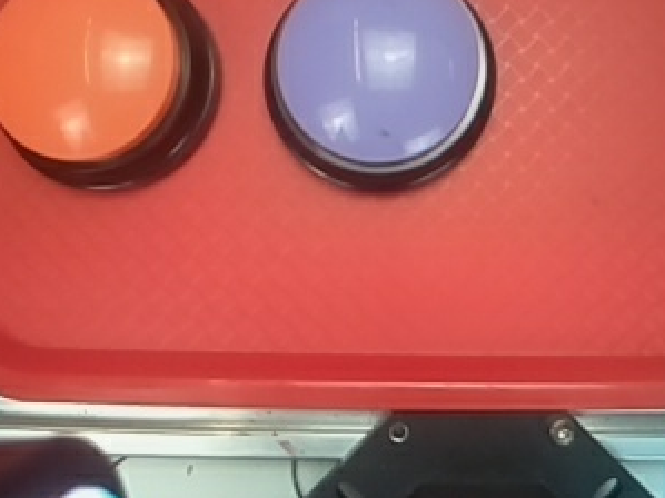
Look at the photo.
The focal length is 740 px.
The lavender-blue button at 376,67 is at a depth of 257 millimeters.
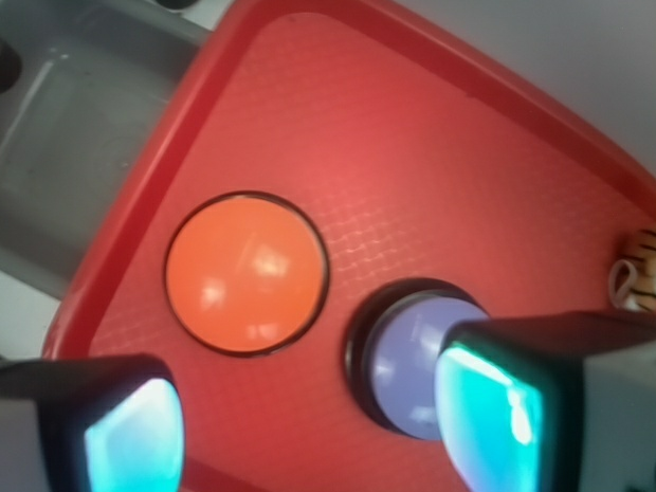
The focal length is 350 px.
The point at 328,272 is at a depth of 176 millimeters.
